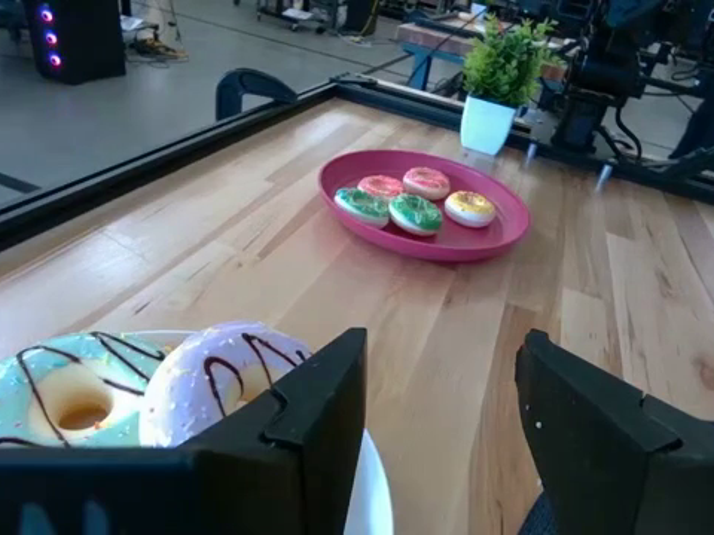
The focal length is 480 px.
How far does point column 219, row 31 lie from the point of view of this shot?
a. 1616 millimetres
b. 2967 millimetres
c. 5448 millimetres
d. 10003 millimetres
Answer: c
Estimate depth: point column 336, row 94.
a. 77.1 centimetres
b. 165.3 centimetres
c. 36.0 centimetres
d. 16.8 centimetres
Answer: a
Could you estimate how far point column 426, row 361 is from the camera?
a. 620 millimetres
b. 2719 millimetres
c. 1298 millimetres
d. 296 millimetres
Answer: d
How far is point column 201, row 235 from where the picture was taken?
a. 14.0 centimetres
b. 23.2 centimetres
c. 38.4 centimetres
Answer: c
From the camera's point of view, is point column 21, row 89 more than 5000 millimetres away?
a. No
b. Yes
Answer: a
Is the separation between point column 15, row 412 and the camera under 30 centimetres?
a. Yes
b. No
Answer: a
